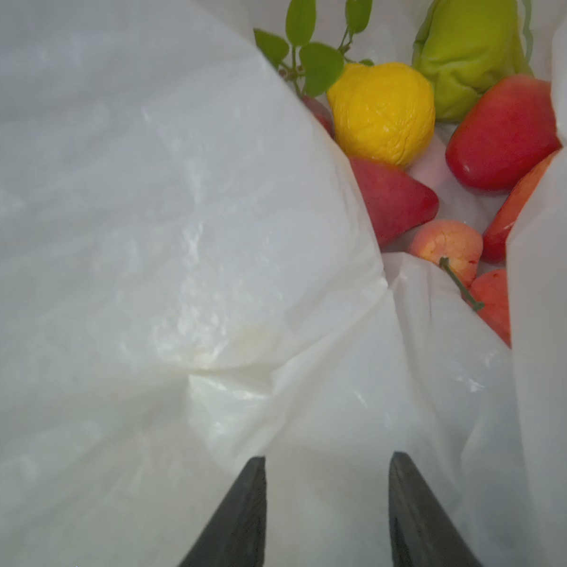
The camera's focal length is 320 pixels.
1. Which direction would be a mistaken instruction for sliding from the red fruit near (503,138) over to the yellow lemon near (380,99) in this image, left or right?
Right
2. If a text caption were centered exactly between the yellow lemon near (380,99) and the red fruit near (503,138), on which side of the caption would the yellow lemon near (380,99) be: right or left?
Left
